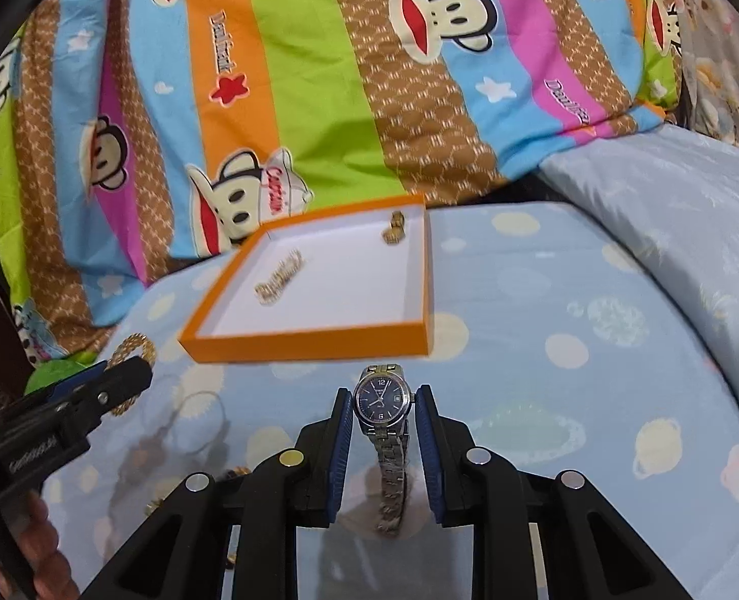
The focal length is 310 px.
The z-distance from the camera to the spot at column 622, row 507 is 9cm.
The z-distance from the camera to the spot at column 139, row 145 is 47cm.
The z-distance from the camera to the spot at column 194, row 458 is 18cm.
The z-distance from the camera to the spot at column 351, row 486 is 15cm.
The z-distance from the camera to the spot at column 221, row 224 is 46cm.
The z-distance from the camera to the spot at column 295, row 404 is 20cm.
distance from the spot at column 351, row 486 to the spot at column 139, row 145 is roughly 71cm
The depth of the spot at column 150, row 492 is 16cm.
